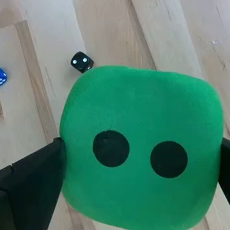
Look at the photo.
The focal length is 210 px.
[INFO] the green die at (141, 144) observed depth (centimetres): 8.8
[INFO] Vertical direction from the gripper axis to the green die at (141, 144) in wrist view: up
